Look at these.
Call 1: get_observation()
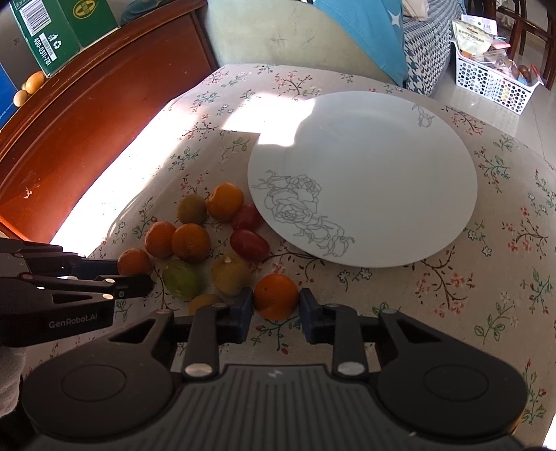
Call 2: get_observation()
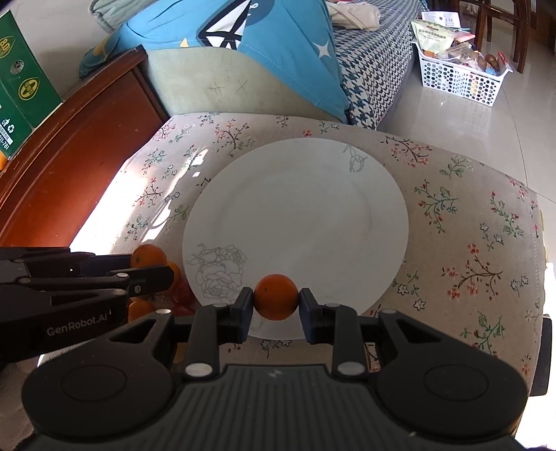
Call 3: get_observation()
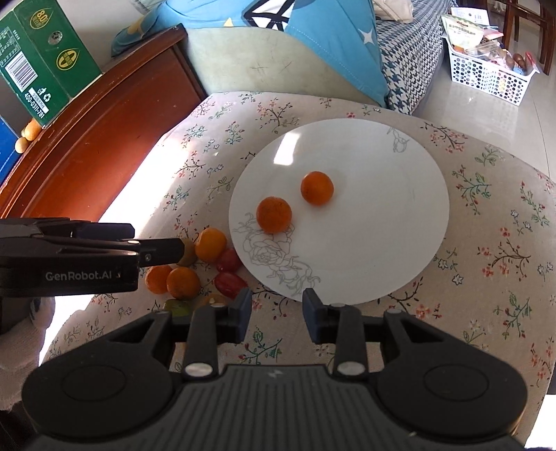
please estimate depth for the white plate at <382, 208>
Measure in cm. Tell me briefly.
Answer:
The white plate at <382, 208> sits 21.3 centimeters from the camera.
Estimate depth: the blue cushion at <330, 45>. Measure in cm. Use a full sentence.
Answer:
From the lens, the blue cushion at <330, 45> is about 23.7 centimeters away.
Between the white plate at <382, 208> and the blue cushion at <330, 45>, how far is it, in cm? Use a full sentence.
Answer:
The Euclidean distance from the blue cushion at <330, 45> to the white plate at <382, 208> measures 19.9 centimeters.
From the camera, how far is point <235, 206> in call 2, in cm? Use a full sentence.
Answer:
From where the picture was taken, point <235, 206> in call 2 is about 25.8 centimeters away.
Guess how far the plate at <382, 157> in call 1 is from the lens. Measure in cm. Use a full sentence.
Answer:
The distance between the lens and the plate at <382, 157> in call 1 is 21.2 centimeters.
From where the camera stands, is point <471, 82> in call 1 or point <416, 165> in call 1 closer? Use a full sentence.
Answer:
Of the two, point <471, 82> in call 1 and point <416, 165> in call 1, the one nearest the camera is point <416, 165> in call 1.
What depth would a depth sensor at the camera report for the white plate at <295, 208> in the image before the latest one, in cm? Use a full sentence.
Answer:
Relative to the camera, the white plate at <295, 208> in the image before the latest one sits at a depth of 23.9 centimeters.
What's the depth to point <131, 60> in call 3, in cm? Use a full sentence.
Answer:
The camera is separated from point <131, 60> in call 3 by 27.7 centimeters.
